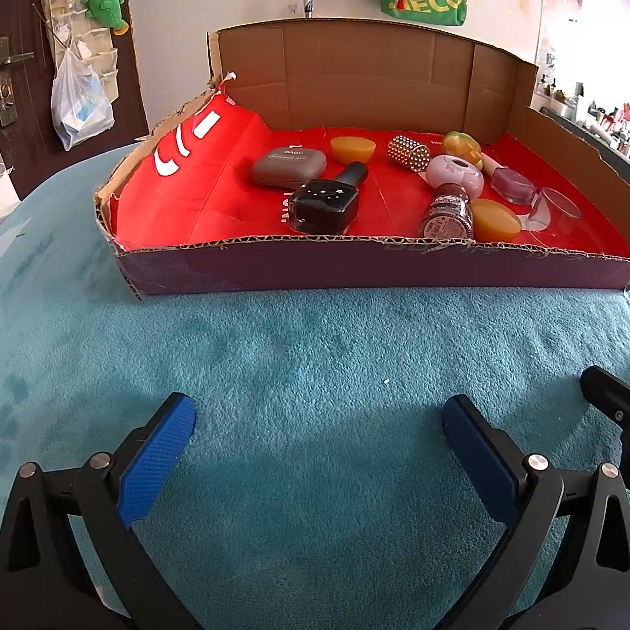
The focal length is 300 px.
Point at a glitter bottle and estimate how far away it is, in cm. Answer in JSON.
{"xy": [449, 217], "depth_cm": 14.0}
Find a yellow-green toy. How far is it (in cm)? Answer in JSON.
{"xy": [462, 145], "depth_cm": 21.6}
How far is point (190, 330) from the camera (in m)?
0.130
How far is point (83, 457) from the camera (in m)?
0.087
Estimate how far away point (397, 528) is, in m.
0.079
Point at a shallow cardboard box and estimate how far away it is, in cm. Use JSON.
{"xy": [368, 264], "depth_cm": 12.0}
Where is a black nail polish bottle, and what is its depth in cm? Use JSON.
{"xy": [327, 205], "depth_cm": 15.2}
